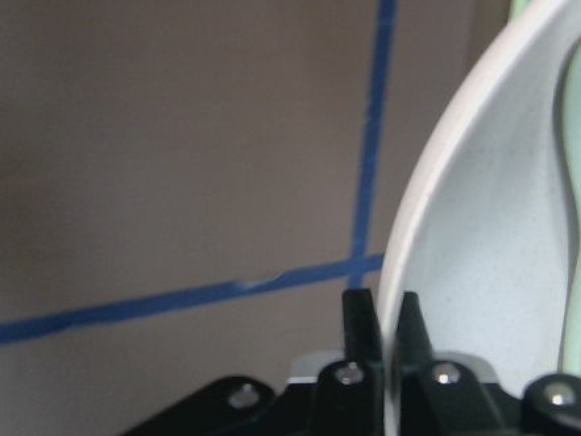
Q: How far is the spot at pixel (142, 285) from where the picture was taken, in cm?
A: 27.5
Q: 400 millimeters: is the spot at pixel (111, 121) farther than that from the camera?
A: no
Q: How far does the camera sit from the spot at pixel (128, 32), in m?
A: 0.233
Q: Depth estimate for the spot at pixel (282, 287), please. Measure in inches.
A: 12.0
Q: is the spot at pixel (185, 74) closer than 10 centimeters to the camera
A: no
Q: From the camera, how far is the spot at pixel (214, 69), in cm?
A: 25.1
